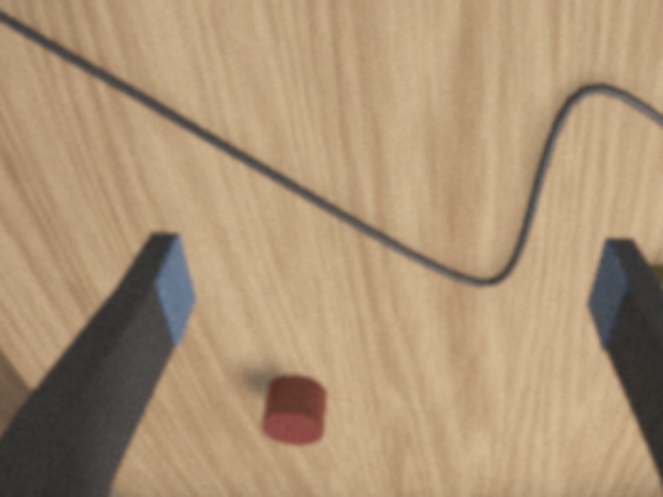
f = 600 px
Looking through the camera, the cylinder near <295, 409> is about 375mm away.
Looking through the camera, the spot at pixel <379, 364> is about 381mm away.
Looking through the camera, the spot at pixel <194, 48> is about 247mm away.
